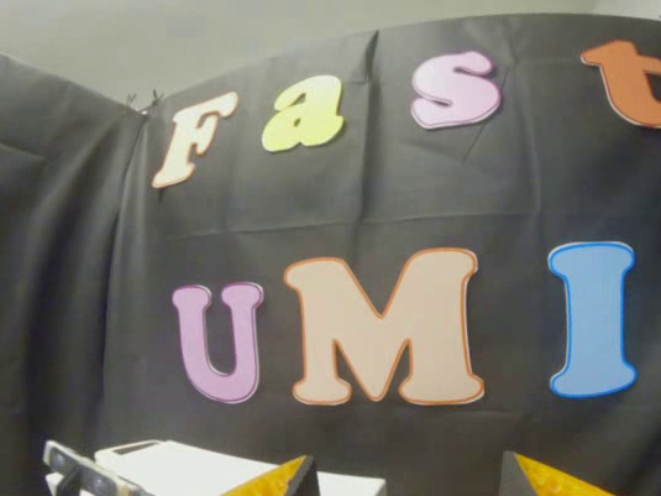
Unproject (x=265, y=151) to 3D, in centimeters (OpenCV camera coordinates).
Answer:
(-16.1, -25.9, 90.7)

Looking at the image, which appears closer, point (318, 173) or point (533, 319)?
point (533, 319)

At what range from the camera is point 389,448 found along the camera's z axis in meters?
0.638

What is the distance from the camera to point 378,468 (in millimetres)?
639

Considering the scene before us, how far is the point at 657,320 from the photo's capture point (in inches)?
18.85

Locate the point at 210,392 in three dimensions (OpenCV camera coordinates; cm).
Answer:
(-29.4, 36.7, 83.8)

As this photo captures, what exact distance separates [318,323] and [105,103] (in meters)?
1.152

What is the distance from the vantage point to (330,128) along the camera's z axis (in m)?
0.842

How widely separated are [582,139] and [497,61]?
277 mm

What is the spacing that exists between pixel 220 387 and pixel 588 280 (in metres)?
0.797

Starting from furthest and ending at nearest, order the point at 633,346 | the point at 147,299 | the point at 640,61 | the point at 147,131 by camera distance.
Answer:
the point at 147,131 > the point at 147,299 > the point at 640,61 > the point at 633,346

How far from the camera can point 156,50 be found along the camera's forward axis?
53.25 inches

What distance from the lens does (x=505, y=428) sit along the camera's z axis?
1.832ft

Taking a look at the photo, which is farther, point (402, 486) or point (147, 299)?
point (147, 299)

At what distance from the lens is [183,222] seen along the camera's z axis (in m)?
0.980

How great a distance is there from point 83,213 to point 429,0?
4.077 ft

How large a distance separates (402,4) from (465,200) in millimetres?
805

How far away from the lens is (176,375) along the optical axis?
2.935 feet

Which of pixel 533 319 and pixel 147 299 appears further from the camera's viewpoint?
pixel 147 299

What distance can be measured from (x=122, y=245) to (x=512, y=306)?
3.507ft

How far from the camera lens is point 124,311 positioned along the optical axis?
1.032 metres

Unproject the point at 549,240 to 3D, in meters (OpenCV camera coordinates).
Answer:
(0.365, -0.022, 0.592)

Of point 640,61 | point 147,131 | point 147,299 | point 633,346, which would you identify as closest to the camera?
point 633,346
